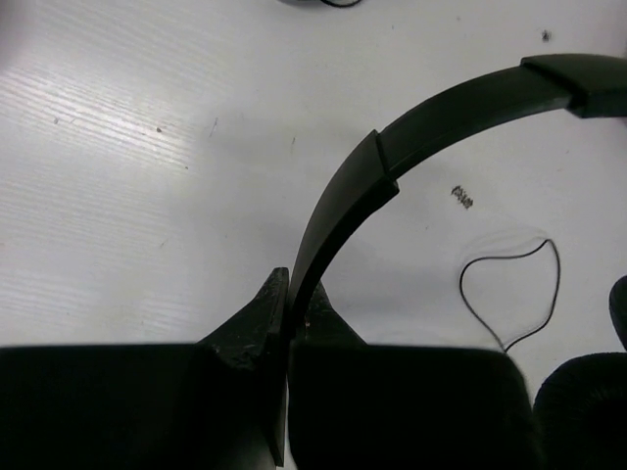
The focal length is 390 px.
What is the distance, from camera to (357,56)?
1.045 ft

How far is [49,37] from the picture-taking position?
0.858 ft

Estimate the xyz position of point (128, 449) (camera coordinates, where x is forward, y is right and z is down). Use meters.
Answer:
(0.029, -0.014, 0.016)

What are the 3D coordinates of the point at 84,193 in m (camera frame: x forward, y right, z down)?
(0.288, -0.173, -0.034)

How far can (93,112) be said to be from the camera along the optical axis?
0.278m

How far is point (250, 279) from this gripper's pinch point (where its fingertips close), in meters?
0.195

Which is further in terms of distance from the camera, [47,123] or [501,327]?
[501,327]

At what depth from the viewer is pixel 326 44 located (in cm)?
31.0

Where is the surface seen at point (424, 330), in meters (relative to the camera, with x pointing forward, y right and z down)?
(0.397, 0.115, 0.095)

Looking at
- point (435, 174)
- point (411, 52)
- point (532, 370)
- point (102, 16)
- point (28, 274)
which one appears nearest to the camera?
point (102, 16)

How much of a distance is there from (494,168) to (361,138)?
14.4 cm

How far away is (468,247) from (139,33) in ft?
1.126

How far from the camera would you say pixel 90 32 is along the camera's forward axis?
0.267 meters

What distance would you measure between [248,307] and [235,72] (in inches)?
9.68

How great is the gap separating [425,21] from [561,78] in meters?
0.299

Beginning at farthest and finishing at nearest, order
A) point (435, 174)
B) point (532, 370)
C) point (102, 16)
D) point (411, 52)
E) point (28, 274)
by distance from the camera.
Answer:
point (532, 370), point (435, 174), point (411, 52), point (28, 274), point (102, 16)

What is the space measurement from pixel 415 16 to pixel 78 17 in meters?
0.259

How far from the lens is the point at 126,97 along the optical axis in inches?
11.09

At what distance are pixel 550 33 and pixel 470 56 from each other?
88mm

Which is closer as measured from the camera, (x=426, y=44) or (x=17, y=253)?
(x=17, y=253)

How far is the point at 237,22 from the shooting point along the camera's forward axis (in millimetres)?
290

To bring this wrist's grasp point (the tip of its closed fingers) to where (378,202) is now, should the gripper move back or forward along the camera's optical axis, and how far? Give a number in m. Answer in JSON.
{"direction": "back", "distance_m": 0.070}

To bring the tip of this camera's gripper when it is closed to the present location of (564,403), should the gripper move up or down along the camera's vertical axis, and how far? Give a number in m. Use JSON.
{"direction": "down", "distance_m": 0.053}

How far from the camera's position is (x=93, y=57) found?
271 mm

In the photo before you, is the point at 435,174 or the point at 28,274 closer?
the point at 28,274

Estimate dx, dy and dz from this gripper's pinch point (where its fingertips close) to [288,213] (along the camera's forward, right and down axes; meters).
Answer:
(0.183, -0.015, -0.038)

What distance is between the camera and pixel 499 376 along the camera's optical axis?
0.106ft
